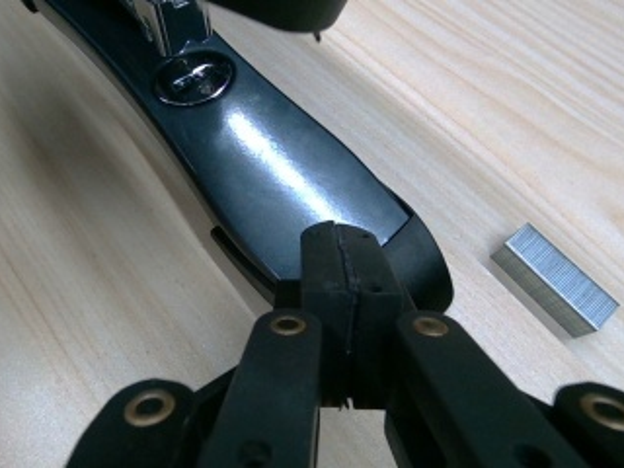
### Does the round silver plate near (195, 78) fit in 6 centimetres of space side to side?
yes

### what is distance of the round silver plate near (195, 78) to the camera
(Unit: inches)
roughly 5.5 inches

